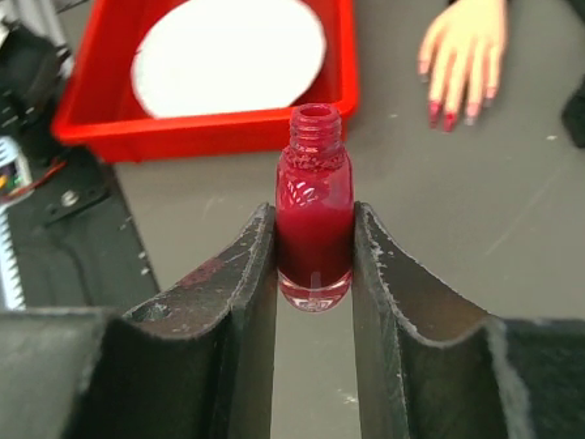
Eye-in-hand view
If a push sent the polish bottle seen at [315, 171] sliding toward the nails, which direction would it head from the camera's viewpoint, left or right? Right
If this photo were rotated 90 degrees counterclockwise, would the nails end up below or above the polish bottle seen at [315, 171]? Above
